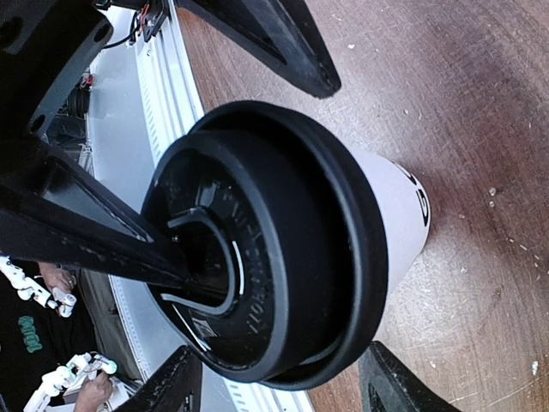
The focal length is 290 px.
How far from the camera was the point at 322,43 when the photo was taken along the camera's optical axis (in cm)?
7.3

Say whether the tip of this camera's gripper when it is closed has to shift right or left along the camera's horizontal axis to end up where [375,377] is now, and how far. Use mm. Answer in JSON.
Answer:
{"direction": "right", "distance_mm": 29}

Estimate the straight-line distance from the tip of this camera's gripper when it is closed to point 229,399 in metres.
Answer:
0.283

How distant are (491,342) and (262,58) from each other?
179 mm

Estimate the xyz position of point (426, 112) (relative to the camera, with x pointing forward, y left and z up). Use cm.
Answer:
(13.9, -8.0, 5.0)

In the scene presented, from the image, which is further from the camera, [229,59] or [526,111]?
[229,59]

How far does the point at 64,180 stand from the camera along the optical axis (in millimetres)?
84

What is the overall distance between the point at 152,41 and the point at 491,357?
51.6 centimetres

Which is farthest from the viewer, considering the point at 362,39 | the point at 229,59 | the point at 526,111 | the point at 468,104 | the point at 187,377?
the point at 229,59

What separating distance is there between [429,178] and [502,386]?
13.4 centimetres

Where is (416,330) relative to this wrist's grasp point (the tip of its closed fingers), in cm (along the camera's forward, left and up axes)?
(5.9, -8.1, -2.2)

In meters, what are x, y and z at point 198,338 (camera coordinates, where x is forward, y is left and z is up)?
(0.086, 0.026, -0.044)

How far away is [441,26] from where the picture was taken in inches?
4.88

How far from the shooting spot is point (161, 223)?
95 millimetres

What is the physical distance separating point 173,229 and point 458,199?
13.5 cm

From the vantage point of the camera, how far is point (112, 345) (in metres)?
0.736

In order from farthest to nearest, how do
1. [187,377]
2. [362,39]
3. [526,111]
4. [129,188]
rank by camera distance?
[129,188], [362,39], [526,111], [187,377]

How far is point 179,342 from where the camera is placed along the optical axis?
1.213 feet

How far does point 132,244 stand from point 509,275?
6.57 inches

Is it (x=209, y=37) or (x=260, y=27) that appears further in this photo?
(x=209, y=37)

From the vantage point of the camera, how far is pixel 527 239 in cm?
10.7

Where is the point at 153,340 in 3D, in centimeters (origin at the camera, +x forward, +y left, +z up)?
(45.2, 22.6, -24.5)

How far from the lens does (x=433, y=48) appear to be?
130 millimetres

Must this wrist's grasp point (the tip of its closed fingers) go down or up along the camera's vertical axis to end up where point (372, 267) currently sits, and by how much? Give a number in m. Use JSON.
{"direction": "up", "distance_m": 0.042}

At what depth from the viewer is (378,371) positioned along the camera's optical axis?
0.076 metres

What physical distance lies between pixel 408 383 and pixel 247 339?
0.046m

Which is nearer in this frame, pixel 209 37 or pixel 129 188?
pixel 209 37
